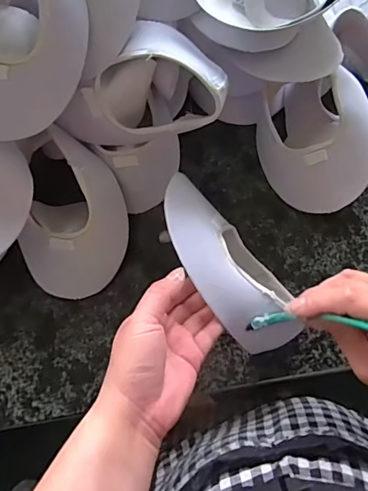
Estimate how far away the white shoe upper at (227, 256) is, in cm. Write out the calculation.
Endpoints: (165, 189), (292, 340)
Actual size ≈ 19.0 cm
Size in the image = √((292 − 165)² + (340 − 189)²) = 197 px
Focal length ≈ 440 px
Distance from the camera = focal length × actual size / size in the image = 440 × 19.0 / 197 = 42.4 cm
